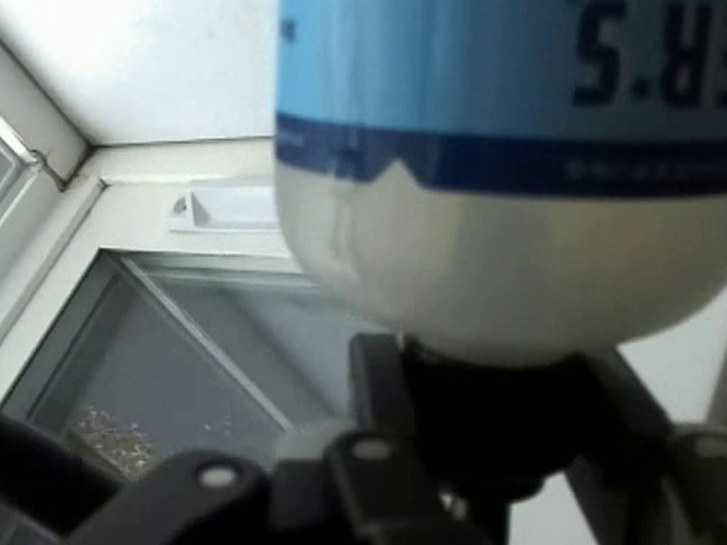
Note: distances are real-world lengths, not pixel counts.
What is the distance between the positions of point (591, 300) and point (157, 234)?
34.0cm

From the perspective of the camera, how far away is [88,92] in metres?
0.46

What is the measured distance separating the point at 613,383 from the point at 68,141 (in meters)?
0.39

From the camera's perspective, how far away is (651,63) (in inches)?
4.43

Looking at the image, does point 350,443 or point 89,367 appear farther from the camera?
point 89,367

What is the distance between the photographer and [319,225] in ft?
0.42

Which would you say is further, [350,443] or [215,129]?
[215,129]

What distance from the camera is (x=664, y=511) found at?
0.13 m

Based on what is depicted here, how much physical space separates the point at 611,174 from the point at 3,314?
0.39m

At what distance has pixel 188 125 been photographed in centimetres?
44.5

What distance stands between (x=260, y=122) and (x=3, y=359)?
6.04 inches

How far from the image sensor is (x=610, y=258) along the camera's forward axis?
0.12 meters

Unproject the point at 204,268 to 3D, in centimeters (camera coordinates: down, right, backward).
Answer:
(-0.1, -6.6, -43.0)

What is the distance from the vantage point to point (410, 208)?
118 mm

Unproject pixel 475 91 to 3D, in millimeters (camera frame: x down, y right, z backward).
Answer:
(-19, 12, -112)

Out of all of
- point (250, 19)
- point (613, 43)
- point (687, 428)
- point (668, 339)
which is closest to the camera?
point (613, 43)

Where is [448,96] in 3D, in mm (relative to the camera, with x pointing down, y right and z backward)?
(-19, 9, -113)

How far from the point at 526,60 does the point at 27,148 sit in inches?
15.91

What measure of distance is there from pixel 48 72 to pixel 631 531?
1.262 feet

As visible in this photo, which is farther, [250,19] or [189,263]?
[189,263]

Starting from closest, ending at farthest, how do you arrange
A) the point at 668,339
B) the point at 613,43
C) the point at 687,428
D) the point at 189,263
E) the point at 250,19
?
the point at 613,43, the point at 687,428, the point at 668,339, the point at 250,19, the point at 189,263

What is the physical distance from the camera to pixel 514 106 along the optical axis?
11.2 cm

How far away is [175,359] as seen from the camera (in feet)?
1.48
